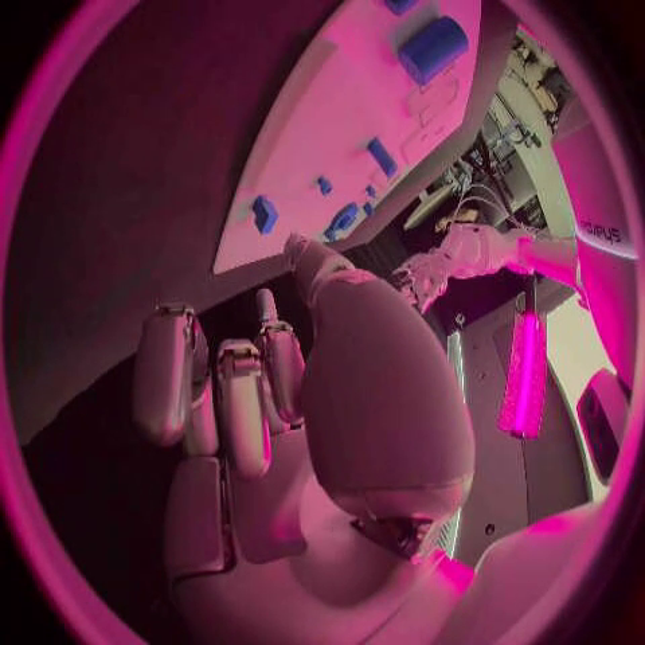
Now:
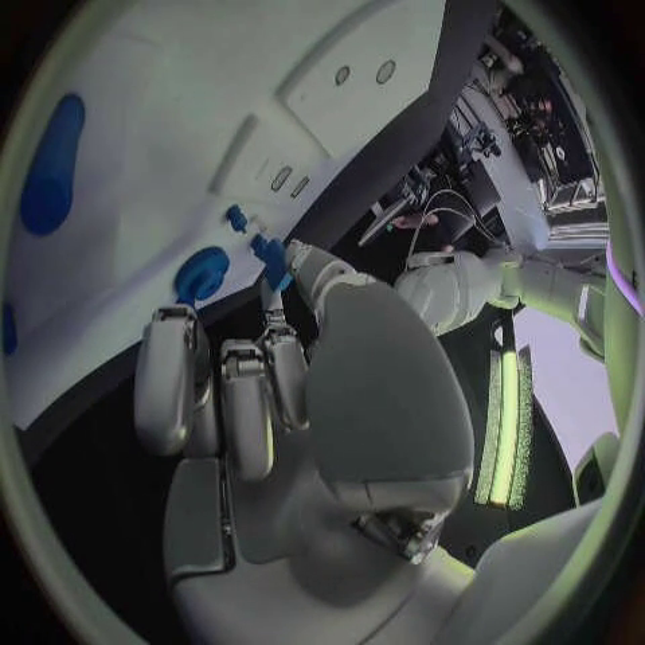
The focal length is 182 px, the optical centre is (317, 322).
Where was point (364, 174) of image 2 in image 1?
[421, 171]
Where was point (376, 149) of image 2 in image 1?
[430, 158]
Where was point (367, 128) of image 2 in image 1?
[427, 151]
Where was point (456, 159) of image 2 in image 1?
[488, 156]
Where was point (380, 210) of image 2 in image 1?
[426, 196]
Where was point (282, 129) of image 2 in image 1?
[398, 157]
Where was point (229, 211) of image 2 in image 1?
[367, 186]
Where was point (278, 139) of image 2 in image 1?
[396, 160]
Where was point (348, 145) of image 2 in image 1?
[417, 159]
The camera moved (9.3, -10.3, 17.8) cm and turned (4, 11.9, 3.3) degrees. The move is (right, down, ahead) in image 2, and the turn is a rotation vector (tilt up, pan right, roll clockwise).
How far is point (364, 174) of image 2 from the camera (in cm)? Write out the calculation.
Same point in image 1: (421, 171)
Lens distortion: too large to triangulate
Depth by eye: about 26.9 cm
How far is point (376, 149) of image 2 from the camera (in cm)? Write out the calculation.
Same point in image 1: (430, 158)
Lens distortion: too large to triangulate
Depth by eye: about 21.6 cm
